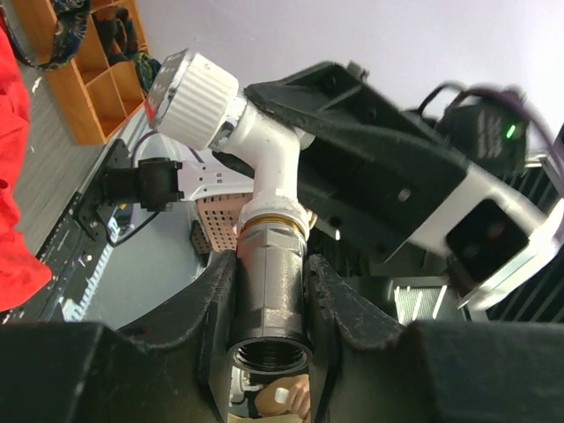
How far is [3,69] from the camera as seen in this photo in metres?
0.410

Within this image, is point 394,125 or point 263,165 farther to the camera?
point 394,125

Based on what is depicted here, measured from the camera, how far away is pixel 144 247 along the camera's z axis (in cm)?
79.0

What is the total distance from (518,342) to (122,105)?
0.694 metres

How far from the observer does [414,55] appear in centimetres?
78.1

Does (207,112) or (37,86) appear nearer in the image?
(207,112)

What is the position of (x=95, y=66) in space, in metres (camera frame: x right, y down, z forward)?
(-0.293, -0.228, 0.589)

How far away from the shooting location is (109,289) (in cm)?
65.3

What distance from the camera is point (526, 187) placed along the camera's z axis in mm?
3384

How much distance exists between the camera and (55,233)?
1.742 ft

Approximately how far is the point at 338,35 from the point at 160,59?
37.6 cm

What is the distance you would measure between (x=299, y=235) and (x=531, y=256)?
0.136 m

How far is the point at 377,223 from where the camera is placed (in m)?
0.212

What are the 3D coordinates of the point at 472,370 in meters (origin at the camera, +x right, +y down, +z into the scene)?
(0.016, 0.013, 0.032)

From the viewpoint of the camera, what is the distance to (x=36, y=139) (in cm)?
50.2

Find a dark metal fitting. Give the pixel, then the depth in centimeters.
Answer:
[270,313], 11.1 centimeters

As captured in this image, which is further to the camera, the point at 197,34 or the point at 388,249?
the point at 197,34

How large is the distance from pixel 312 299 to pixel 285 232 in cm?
3.5
